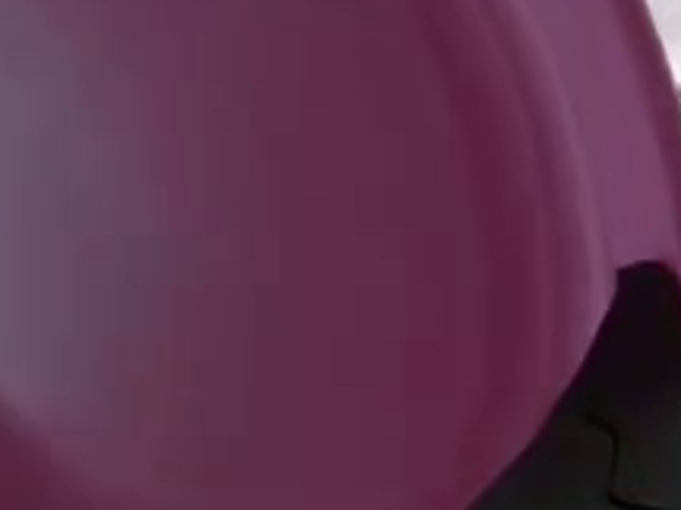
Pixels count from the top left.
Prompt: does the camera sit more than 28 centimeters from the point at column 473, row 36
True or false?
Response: false

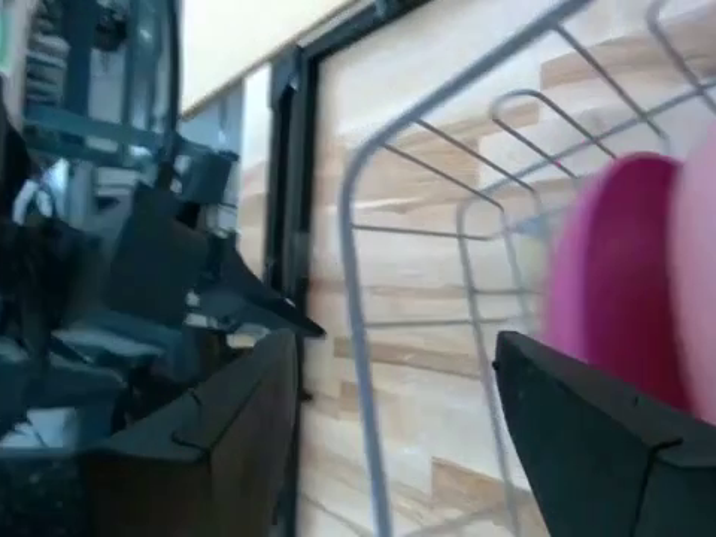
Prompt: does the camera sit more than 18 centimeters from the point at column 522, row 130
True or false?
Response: true

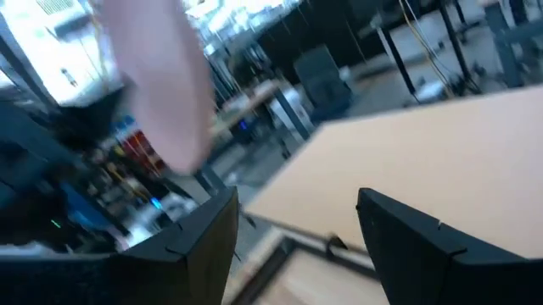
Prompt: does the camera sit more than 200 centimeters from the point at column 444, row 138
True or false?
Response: false

